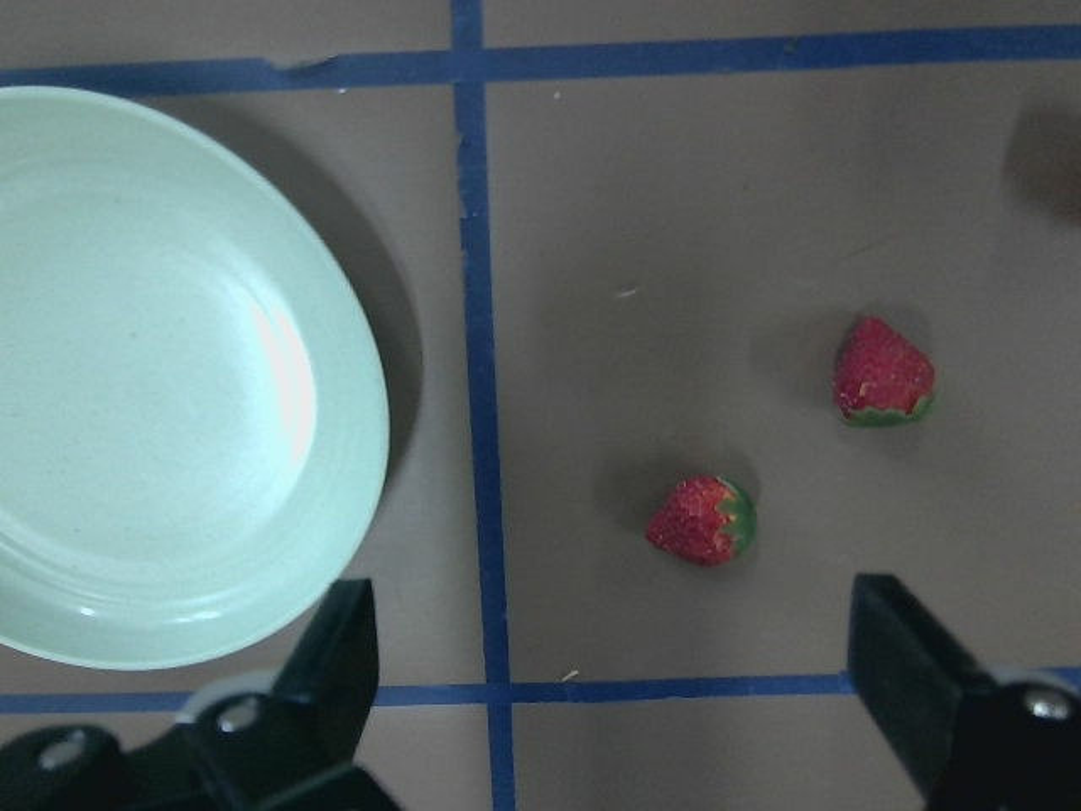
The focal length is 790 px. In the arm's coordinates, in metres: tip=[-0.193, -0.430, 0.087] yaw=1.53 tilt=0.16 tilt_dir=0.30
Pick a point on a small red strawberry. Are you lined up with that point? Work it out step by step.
Small red strawberry: at (703, 524)
Spot straight below the gripper: (573, 385)
Gap right in the image ≈ 0.042 m
Gap up in the image ≈ -0.041 m
Image right, in the arm's axes = (cos(yaw), sin(yaw)) = (cos(1.53), sin(1.53)) = (0.041, 0.999)
Image up, in the arm's axes = (-sin(yaw), cos(yaw)) = (-0.999, 0.041)
Move = gap right × image right + gap up × image up = 0.042 × (0.041, 0.999) + (-0.041) × (-0.999, 0.041) = (0.043, 0.040) m
Goal = tip + move = (-0.193, -0.430) + (0.043, 0.040) = (-0.150, -0.390) m
Distance to move = √(0.043² + 0.040²) = 0.059 m
Lined up (within 0.02 m)? 0.059 ≥ 0.02, so no
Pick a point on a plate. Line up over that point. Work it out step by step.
Plate: at (193, 389)
Spot straight below the gripper: (573, 385)
Gap right in the image ≈ -0.132 m
Gap up in the image ≈ 0.003 m
Image right, in the arm's axes = (cos(yaw), sin(yaw)) = (cos(1.53), sin(1.53)) = (0.041, 0.999)
Image up, in the arm's axes = (-sin(yaw), cos(yaw)) = (-0.999, 0.041)
Move = gap right × image right + gap up × image up = -0.132 × (0.041, 0.999) + 0.003 × (-0.999, 0.041) = (-0.008, -0.132) m
Goal = tip + move = (-0.193, -0.430) + (-0.008, -0.132) = (-0.201, -0.562) m
Distance to move = √((-0.008)² + (-0.132)²) = 0.132 m
Lined up before the move (within 0.02 m)? 0.132 ≥ 0.02, so no
